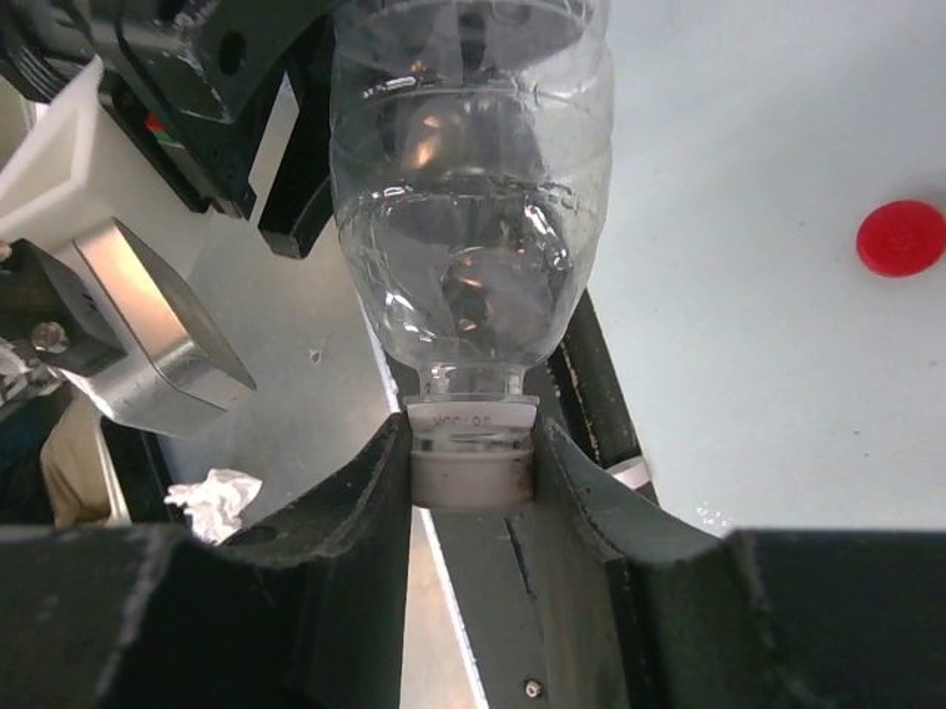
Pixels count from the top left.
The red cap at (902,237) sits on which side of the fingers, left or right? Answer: I'd say right.
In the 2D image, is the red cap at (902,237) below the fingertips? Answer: No.
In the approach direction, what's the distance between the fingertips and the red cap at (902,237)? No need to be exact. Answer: About 11 cm.
